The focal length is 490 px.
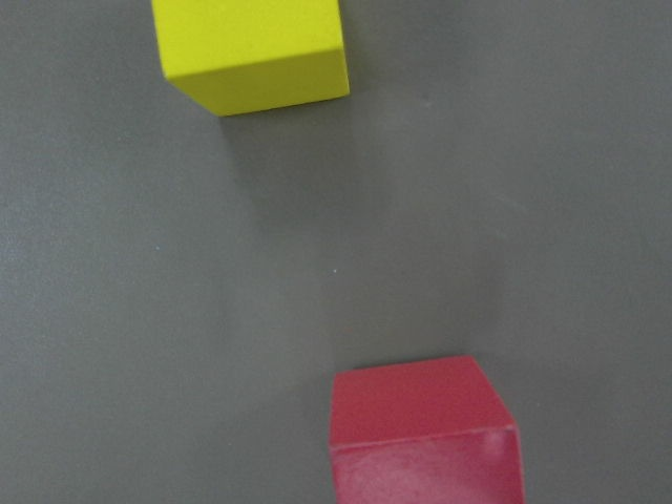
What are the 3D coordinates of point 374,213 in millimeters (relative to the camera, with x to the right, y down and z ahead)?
(14, -15, 177)

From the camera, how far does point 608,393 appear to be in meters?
0.175

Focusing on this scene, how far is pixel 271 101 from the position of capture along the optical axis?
6.43 inches

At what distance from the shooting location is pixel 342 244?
7.04 inches

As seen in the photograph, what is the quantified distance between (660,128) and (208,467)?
20.6cm

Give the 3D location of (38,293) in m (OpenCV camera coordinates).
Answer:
(-0.116, 0.015, 0.190)

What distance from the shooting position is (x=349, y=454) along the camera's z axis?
0.411 ft

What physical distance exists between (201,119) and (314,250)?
0.210 feet

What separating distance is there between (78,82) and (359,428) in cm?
16.0

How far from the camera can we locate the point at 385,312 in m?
0.179

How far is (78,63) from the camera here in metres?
0.182

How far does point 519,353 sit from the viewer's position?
177 millimetres

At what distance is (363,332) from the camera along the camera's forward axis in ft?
0.592

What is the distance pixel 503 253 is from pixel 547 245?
0.016 meters

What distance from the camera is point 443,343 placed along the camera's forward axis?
0.586ft

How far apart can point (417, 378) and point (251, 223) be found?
0.081 metres

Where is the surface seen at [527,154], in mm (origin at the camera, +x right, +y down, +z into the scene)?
(67, -35, 172)

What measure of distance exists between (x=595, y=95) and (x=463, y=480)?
134 millimetres
